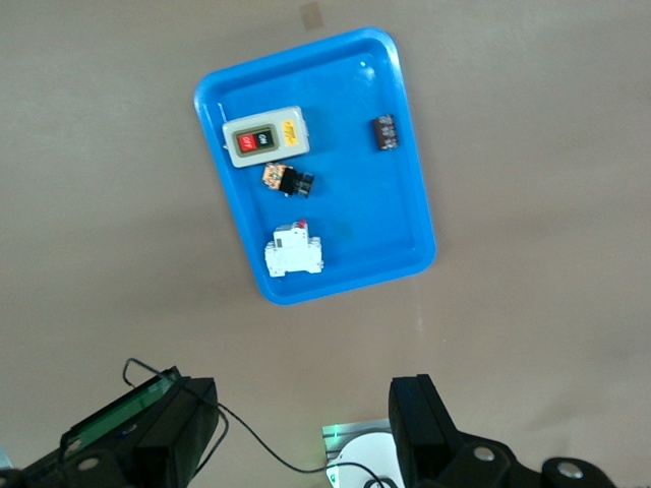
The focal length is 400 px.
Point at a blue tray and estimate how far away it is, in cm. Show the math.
Position in the image: (367, 210)
Opposite edges: (288, 51), (357, 287)
Size in pixels = √((357 - 288)² + (287 - 51)²) = 246 px
Real size ≈ 32.9 cm
Depth = focal length · real size / size in pixels = 400 · 32.9 / 246 = 53.5 cm
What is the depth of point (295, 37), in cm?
49.8
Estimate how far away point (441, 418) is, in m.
0.148
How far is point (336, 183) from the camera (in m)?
0.559
